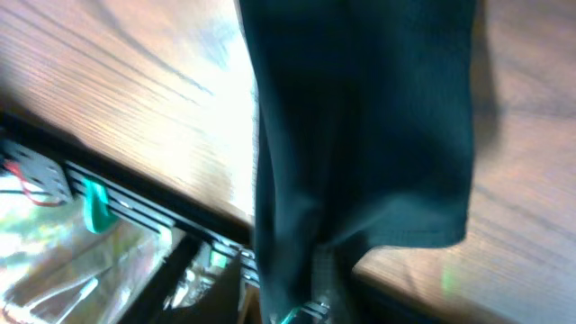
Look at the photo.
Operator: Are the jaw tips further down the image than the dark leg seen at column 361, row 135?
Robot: Yep.
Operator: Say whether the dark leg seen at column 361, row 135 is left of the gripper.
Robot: Nope.
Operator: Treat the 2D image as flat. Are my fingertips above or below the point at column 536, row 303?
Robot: The fingertips appear above the point at column 536, row 303 in the 2D image.
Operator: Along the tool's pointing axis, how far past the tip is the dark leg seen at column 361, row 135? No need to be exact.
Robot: 9 cm more.
